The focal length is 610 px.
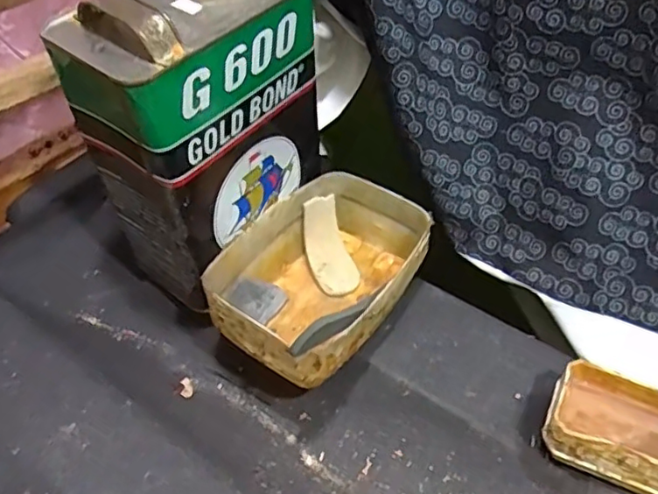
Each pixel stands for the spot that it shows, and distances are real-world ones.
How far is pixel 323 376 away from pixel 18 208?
379 mm

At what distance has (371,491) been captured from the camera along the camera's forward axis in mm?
454

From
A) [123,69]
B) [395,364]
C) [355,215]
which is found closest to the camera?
[123,69]

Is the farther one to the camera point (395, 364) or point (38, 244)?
point (38, 244)

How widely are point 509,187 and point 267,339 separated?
0.29 meters

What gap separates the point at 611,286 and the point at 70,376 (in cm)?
47.3

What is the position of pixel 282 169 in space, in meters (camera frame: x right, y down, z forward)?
(-0.039, -0.064, 0.506)

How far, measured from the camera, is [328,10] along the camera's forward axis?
0.63m

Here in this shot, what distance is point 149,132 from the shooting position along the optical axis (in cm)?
37.7

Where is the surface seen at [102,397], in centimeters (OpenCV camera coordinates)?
(-17.5, 11.6, 47.0)

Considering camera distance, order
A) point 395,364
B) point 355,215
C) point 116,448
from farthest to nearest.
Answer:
point 355,215, point 395,364, point 116,448

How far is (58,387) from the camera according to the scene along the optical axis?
1.563 feet

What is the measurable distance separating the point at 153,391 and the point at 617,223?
1.391 feet

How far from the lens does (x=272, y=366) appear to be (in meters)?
0.45

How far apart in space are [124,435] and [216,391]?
0.290ft

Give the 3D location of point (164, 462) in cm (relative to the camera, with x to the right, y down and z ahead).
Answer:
(-11.7, 15.3, 43.3)

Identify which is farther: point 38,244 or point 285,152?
point 38,244

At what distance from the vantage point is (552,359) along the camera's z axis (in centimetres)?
49.5

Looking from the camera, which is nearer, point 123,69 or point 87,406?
point 123,69

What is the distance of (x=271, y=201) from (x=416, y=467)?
241 millimetres

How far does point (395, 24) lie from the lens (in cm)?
52.1

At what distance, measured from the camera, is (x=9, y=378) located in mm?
489

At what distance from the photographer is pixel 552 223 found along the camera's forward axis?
0.56 meters
